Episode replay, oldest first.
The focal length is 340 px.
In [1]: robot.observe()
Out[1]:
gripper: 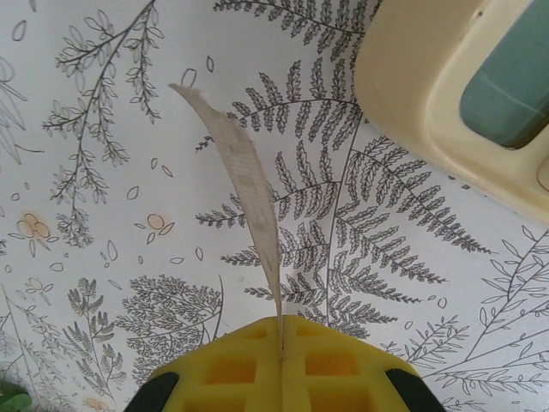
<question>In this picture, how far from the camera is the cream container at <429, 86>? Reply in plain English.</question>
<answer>Close to 0.066 metres.</answer>
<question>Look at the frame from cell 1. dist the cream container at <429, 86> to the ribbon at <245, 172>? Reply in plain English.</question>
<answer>Around 0.065 metres, point to point.</answer>
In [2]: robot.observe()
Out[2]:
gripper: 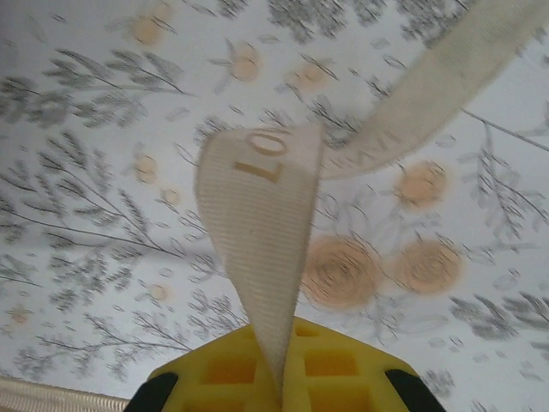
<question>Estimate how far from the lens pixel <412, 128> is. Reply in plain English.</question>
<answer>The camera is 0.140 metres from pixel <412, 128>.</answer>
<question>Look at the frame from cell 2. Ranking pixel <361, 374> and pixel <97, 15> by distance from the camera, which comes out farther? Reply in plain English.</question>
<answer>Pixel <97, 15> is the more distant one.</answer>
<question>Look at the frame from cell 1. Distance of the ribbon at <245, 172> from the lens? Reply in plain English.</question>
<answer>Around 0.115 metres.</answer>
